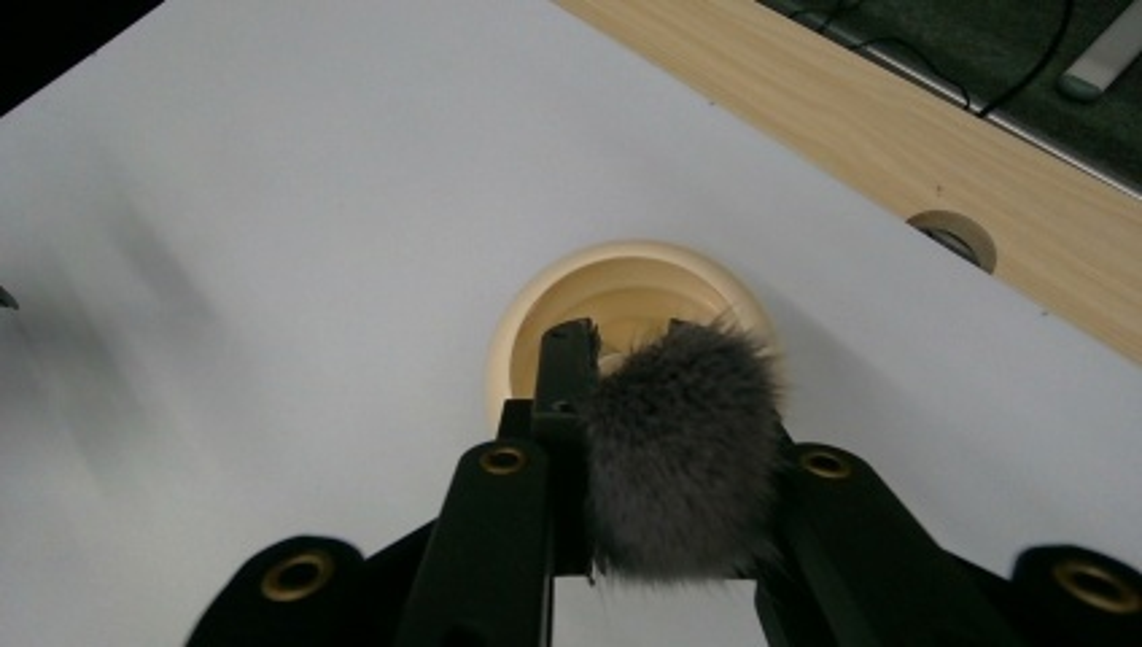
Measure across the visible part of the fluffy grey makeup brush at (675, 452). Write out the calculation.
Real size ≈ 2.3 cm
Opposite edges: (587, 455), (775, 449)
Apparent size = √((775 − 587)² + (455 − 449)²) = 188 px
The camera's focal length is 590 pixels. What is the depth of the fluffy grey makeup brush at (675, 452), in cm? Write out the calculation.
Depth = focal length × real size / apparent size = 590 × 2.3 / 188 = 7.2 cm
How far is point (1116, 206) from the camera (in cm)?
30.7
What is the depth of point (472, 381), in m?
0.304
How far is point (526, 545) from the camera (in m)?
0.059
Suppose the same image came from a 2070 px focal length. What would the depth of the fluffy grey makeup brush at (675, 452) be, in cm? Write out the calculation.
Depth = focal length × real size / apparent size = 2070 × 2.3 / 188 = 25.3 cm
